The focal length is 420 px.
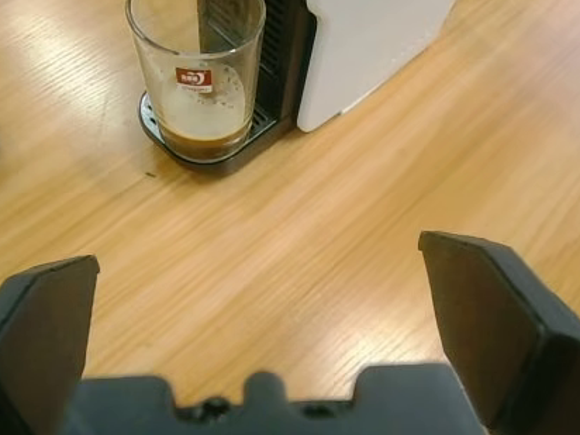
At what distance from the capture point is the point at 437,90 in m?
0.394

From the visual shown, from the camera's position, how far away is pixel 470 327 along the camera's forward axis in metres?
0.095

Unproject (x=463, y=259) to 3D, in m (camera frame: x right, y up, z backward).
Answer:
(0.041, -0.010, -0.102)

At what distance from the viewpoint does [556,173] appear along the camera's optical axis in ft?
1.204

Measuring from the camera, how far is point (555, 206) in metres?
0.350

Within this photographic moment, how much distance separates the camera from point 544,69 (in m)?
0.429

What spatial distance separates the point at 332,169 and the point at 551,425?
0.270 m

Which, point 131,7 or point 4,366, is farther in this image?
point 131,7

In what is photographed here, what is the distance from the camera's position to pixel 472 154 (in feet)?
1.193

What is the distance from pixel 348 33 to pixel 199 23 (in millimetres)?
98

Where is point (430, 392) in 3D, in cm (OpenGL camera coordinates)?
(1.8, -2.3, -5.3)

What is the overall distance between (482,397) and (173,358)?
0.197 meters

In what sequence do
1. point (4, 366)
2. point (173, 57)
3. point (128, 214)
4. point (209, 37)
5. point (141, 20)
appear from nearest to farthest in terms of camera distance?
point (4, 366) < point (173, 57) < point (141, 20) < point (128, 214) < point (209, 37)

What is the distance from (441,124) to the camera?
0.375m

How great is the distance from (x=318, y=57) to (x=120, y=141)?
155 millimetres

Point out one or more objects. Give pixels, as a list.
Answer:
- clear glass tumbler [197, 51]

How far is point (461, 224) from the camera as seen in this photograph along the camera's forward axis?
327 mm

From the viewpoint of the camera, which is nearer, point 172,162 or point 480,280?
point 480,280
